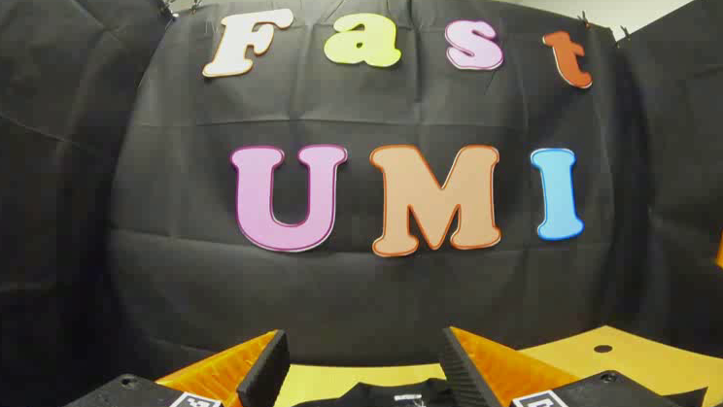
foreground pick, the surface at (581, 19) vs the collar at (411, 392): The collar at (411, 392).
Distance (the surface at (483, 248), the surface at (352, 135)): 559 millimeters.
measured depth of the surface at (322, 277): 858 millimeters.
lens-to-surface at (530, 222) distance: 883 millimeters.
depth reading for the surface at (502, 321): 842 millimeters.
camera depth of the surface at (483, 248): 872 millimeters.
